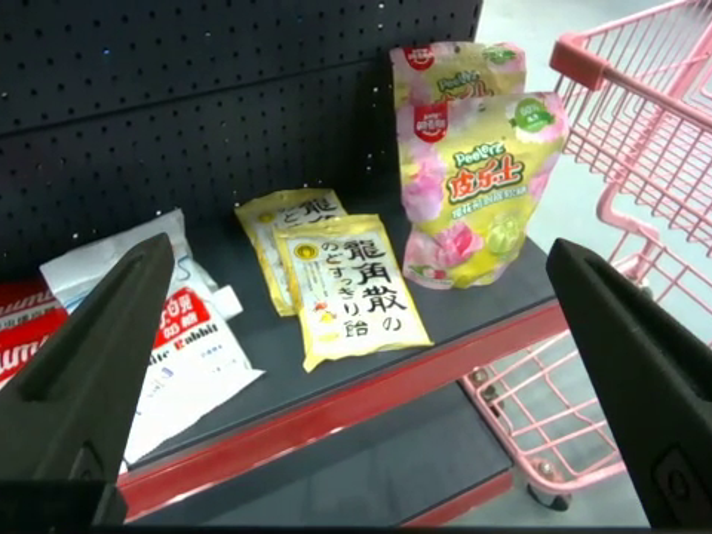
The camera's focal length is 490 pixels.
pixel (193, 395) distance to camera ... 431 mm
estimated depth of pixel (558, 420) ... 1017 mm
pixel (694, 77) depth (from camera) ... 711 mm
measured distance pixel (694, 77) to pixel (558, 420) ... 657 mm
